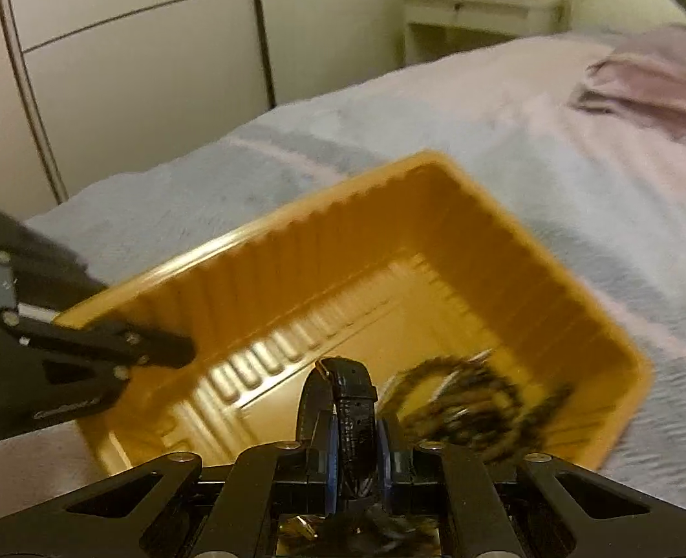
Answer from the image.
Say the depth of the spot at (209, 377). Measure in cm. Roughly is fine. The spot at (209, 377) sits about 25 centimetres away.
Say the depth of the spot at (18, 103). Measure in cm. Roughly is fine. The spot at (18, 103) sits about 112 centimetres away.
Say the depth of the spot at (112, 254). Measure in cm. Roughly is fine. The spot at (112, 254) sits about 43 centimetres away.
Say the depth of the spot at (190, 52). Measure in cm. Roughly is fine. The spot at (190, 52) sits about 146 centimetres away.
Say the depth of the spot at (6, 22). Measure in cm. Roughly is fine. The spot at (6, 22) sits about 98 centimetres away.
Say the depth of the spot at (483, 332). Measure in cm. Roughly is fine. The spot at (483, 332) sits about 30 centimetres away.
